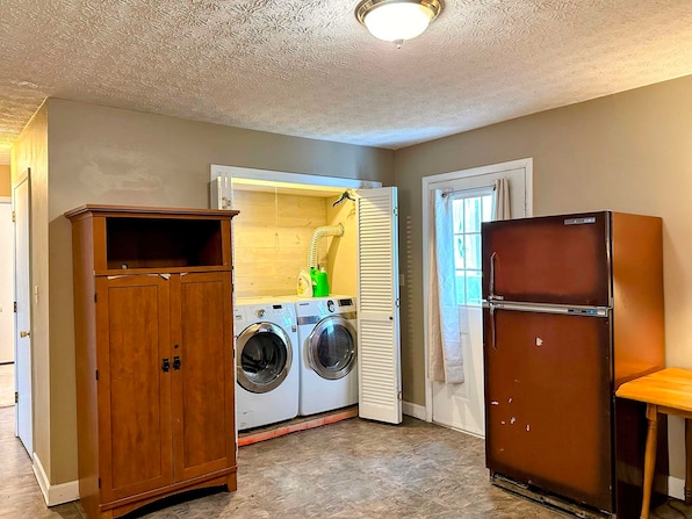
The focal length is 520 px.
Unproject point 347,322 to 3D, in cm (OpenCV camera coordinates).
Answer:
(1, 56, 471)

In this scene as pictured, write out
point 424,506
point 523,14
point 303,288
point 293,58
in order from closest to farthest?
point 523,14 → point 293,58 → point 424,506 → point 303,288

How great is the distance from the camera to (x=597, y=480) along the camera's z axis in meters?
2.71

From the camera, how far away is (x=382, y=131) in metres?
4.05

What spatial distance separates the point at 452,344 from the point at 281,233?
1967 millimetres

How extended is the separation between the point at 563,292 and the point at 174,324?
7.15 ft

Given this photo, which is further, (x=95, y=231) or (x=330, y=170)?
(x=330, y=170)

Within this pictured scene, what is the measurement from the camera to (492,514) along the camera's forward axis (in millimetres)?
2867

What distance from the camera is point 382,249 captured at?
4.38 meters

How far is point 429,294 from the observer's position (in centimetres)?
434

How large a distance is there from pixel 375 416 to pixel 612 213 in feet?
8.62

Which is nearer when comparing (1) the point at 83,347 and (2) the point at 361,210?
(1) the point at 83,347

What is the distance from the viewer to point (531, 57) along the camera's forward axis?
2.59 m

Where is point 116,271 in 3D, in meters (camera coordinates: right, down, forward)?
(-1.25, 0.06, 2.81)

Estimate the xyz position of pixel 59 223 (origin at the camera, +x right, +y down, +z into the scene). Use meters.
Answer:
(-1.73, -0.22, 3.12)

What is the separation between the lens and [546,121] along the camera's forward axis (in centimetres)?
357

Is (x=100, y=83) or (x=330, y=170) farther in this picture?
(x=330, y=170)

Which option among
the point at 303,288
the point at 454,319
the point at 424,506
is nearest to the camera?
the point at 424,506

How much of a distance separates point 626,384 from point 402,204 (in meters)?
2.48

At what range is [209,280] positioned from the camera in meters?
3.15

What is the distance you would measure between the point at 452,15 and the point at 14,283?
403 cm

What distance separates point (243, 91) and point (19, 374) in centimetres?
297

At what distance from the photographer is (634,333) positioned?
2.79 metres
